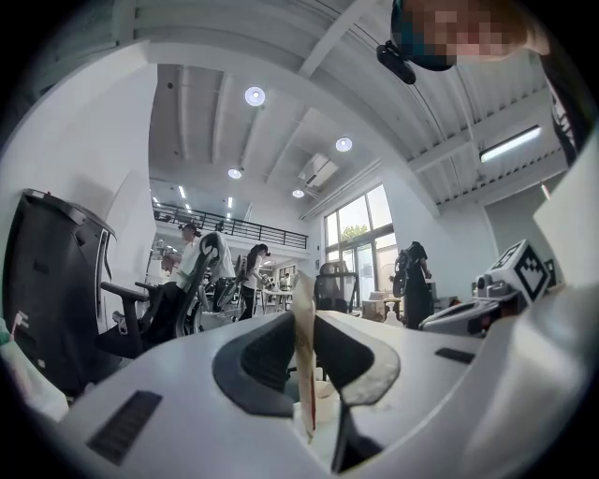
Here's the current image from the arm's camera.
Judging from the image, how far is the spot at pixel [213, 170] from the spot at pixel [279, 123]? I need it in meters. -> about 3.61 m
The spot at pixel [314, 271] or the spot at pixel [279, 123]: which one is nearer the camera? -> the spot at pixel [279, 123]
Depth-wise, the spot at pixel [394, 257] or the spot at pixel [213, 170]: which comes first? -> the spot at pixel [394, 257]
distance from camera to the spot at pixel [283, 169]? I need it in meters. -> about 5.72 m
